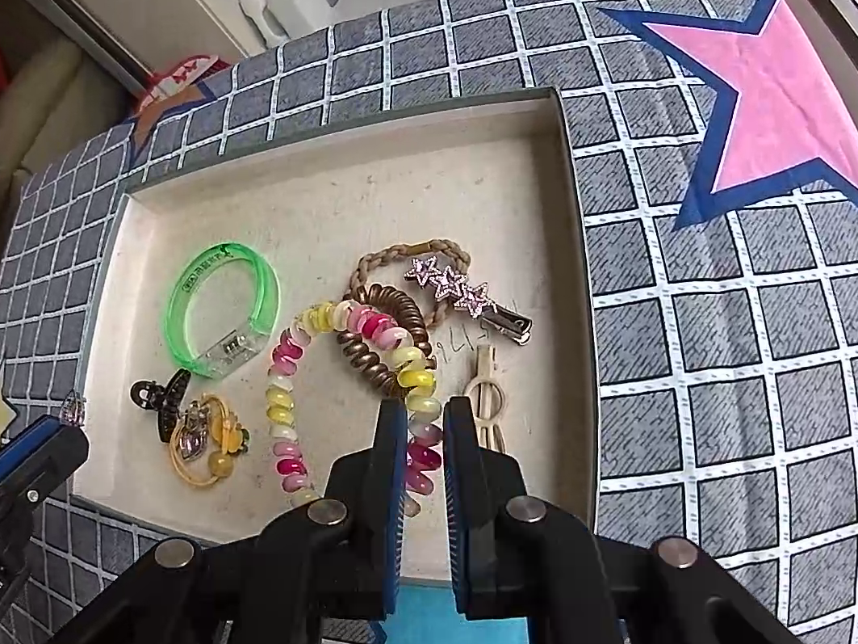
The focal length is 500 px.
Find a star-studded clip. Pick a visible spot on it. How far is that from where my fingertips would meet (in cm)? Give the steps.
Where the fingertips would meet: pixel (424, 427), depth: about 12.9 cm
Star-studded clip: pixel (466, 297), depth: about 21.0 cm
Forward = object depth - fingertip depth = 21.0 - 12.9 = 8.1 cm
Right of the fingertips: about 1.9 cm
Down from the fingertips: about -3.3 cm
Distance = sqrt(forward^2 + right^2 + down^2) = sqrt(8.1^2 + 1.9^2 + (-3.3)^2) = 9.0 cm
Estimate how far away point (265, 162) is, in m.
0.275
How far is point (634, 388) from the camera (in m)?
0.189
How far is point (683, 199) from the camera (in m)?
0.208
